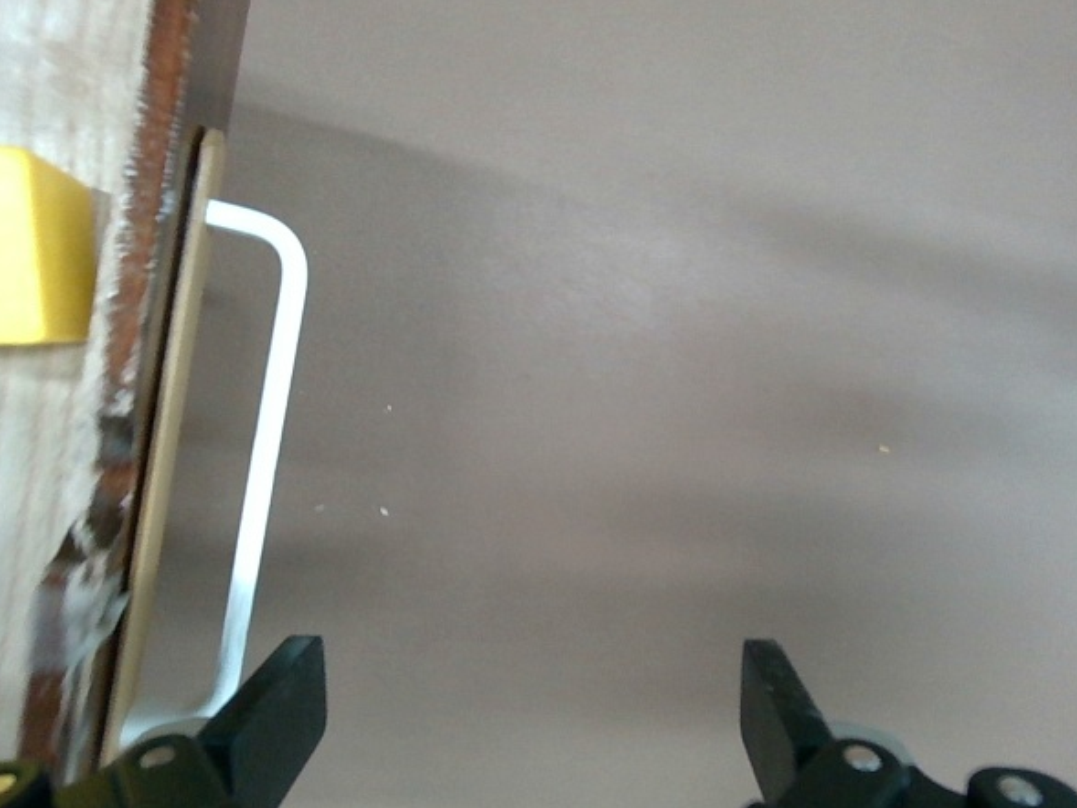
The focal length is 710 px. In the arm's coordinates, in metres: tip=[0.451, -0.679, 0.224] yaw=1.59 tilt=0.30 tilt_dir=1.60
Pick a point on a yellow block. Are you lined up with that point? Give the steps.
Yellow block: pixel (42, 265)
Going straight down, the gripper lands at: (434, 492)
Offset right in the picture ≈ -0.113 m
Offset up in the picture ≈ 0.100 m
Picture right, in the arm's axes = (cos(yaw), sin(yaw)) = (cos(1.59), sin(1.59)) = (-0.019, 1.000)
Picture up, in the arm's axes = (-sin(yaw), cos(yaw)) = (-1.000, -0.019)
Move = offset right * picture right + offset up * picture up = -0.113 * (-0.019, 1.000) + 0.100 * (-1.000, -0.019) = (-0.098, -0.115) m
Goal = tip + move = (0.451, -0.679) + (-0.098, -0.115) = (0.353, -0.794) m
Distance to move = sqrt((-0.098)^2 + (-0.115)^2) = 0.151 m
Lined up (within 0.02 m)? 0.151 >= 0.02, so no
